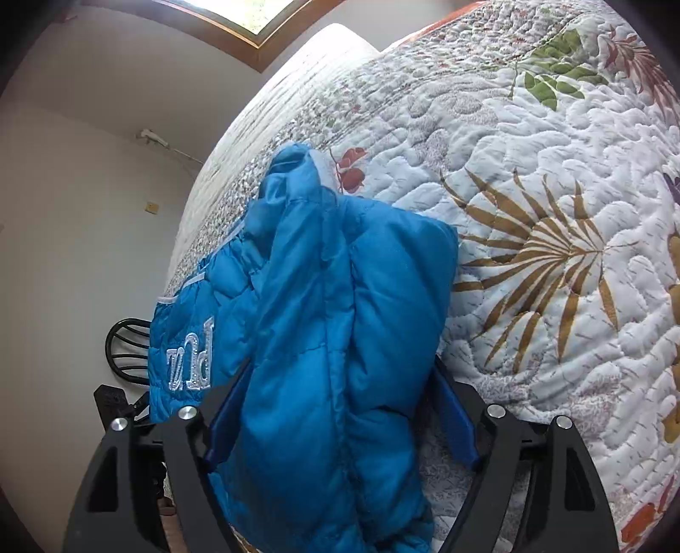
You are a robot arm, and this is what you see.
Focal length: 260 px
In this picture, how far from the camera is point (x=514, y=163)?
10.0 centimetres.
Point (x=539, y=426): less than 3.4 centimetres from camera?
No.
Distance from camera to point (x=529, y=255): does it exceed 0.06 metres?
Yes.
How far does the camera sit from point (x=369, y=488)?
7.8 centimetres.
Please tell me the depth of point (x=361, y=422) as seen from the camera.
8.6 centimetres.
